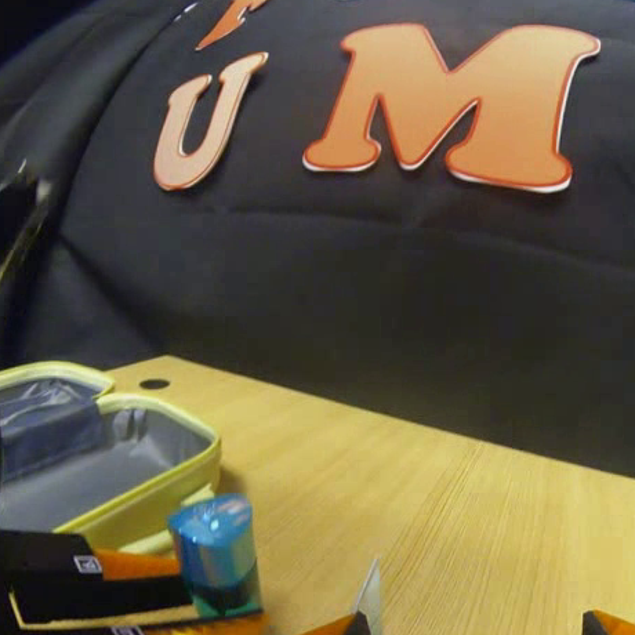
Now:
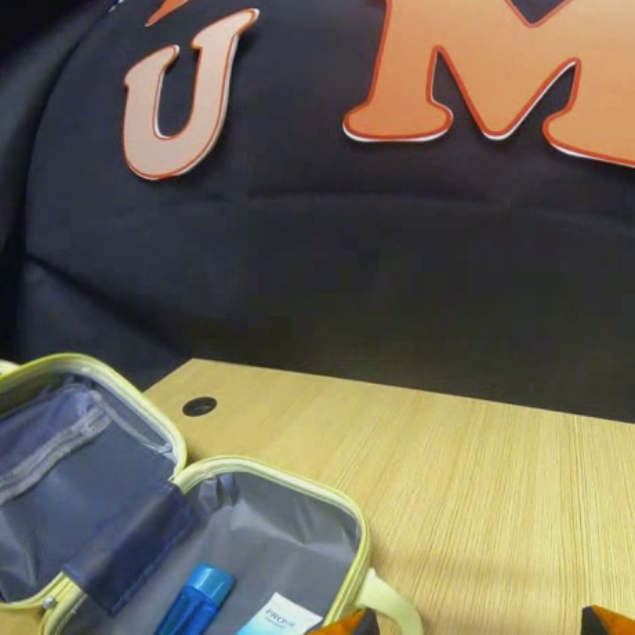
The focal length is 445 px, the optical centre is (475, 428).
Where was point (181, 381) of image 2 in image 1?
[147, 368]
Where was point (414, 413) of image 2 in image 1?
[323, 414]
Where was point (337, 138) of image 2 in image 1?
[299, 167]
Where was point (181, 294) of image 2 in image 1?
[166, 290]
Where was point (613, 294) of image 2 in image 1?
[503, 307]
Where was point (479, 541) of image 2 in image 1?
[321, 506]
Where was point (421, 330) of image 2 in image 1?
[341, 338]
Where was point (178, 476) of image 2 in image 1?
[101, 401]
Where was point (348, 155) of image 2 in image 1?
[305, 181]
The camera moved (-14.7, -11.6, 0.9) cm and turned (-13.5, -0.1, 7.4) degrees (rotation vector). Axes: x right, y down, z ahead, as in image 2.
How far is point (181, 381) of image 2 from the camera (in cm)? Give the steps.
Same point in image 1: (147, 368)
Lens distortion: too large to triangulate
Depth ≈ 62.3 cm
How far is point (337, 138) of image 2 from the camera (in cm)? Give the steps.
Same point in image 1: (299, 167)
Lens distortion: too large to triangulate
Depth ≈ 36.9 cm
